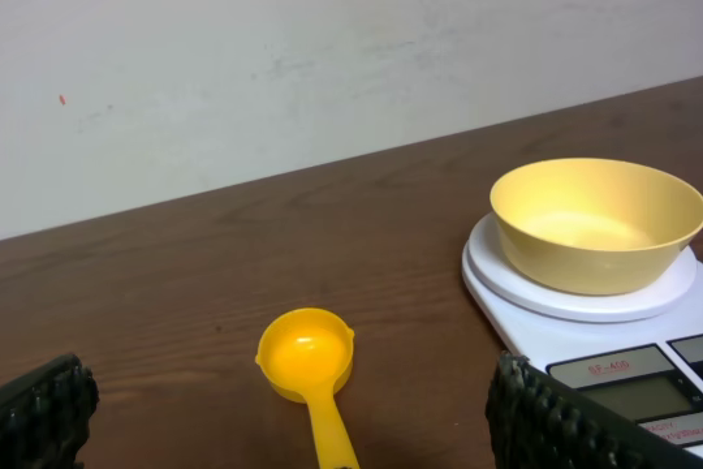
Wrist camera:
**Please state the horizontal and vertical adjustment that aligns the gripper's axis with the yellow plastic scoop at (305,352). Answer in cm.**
0.8 cm right, 14.0 cm down

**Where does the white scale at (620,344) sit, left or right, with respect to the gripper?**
right

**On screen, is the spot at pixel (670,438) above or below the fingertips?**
below

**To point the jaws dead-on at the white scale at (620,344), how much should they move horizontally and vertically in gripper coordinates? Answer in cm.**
19.5 cm right, 9.6 cm down

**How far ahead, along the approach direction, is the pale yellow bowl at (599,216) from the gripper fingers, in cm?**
21.7 cm

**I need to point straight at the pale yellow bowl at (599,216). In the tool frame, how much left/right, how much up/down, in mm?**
228 mm right, 53 mm down

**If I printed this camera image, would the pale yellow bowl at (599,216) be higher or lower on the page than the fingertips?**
higher

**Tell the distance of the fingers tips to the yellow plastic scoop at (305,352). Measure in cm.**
21.9 cm

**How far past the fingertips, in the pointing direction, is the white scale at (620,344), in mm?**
125 mm

